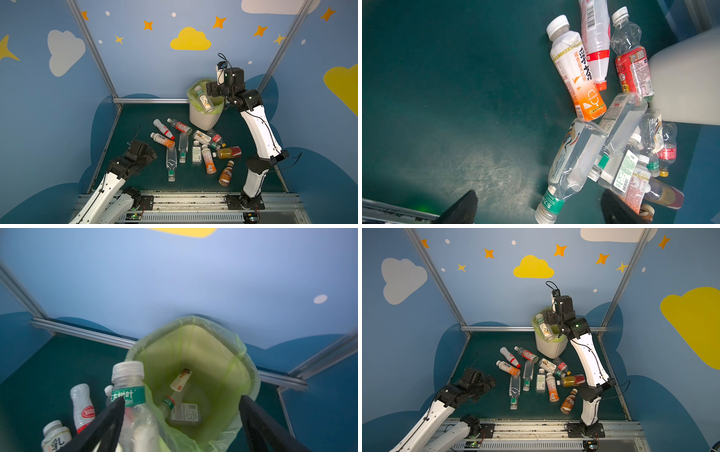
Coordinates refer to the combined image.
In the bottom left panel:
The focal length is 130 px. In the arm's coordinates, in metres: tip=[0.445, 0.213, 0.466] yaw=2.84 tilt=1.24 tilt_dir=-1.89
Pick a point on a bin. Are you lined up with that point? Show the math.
Bin: pixel (249, 367)
Where the gripper would land if it went straight down: (171, 433)
Error right in the image: about 0.177 m
Error up in the image: about 0.117 m
Image right, in the arm's axes = (cos(yaw), sin(yaw)) = (cos(2.84), sin(2.84)) = (-0.955, 0.297)
Image up, in the arm's axes = (-sin(yaw), cos(yaw)) = (-0.297, -0.955)
Move = error right * image right + error up * image up = 0.177 * (-0.955, 0.297) + 0.117 * (-0.297, -0.955) = (-0.204, -0.059) m
New position = tip + move = (0.445, 0.213) + (-0.204, -0.059) = (0.241, 0.154) m
Length of the move = sqrt((-0.204)^2 + (-0.059)^2) = 0.212 m
Lined up (within 0.02 m)? 0.212 >= 0.02, so no
